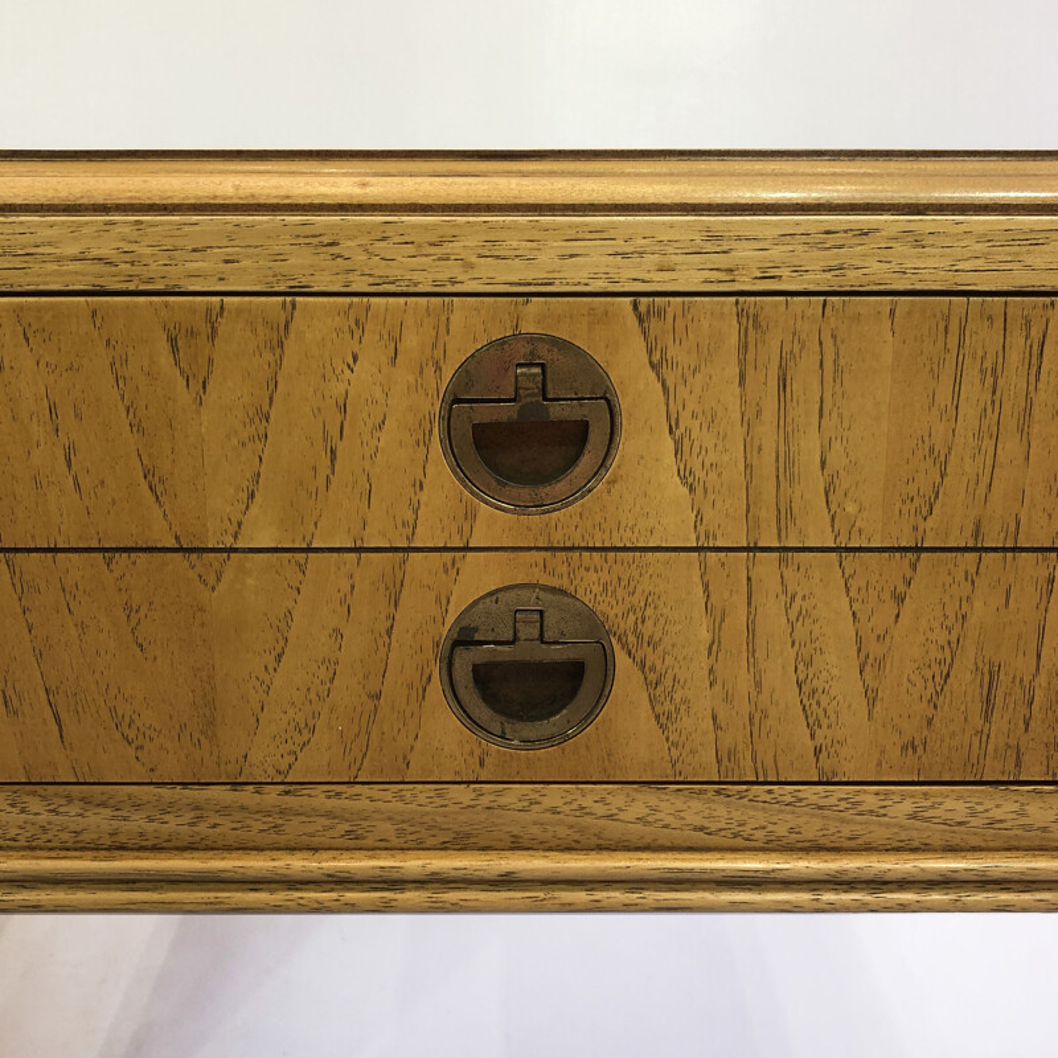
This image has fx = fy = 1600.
- depth at the point at (21,484): 576 mm
- sensor-to-circular brass plate at (529,423) distance: 586 mm
- the circular brass plate at (529,423) / the point at (732,862) distance: 183 mm
- the point at (732,862) distance from viewpoint: 607 mm
